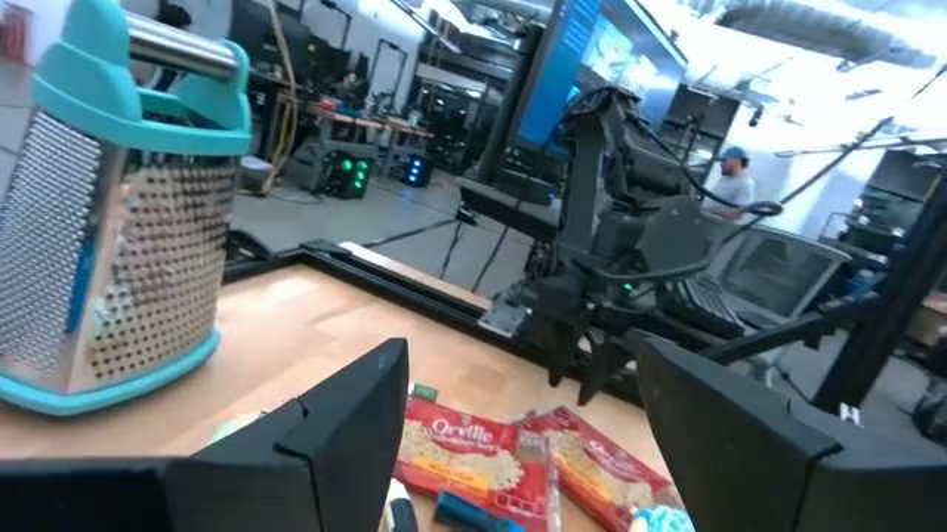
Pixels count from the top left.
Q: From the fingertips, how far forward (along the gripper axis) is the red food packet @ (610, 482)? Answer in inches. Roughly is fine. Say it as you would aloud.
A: nine inches
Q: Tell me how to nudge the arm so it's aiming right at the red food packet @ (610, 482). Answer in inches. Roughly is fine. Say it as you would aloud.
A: four inches to the right, ten inches down
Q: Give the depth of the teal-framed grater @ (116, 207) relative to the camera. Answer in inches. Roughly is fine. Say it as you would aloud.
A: eleven inches
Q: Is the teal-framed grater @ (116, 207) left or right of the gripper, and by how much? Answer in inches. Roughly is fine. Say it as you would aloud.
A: nine inches to the left
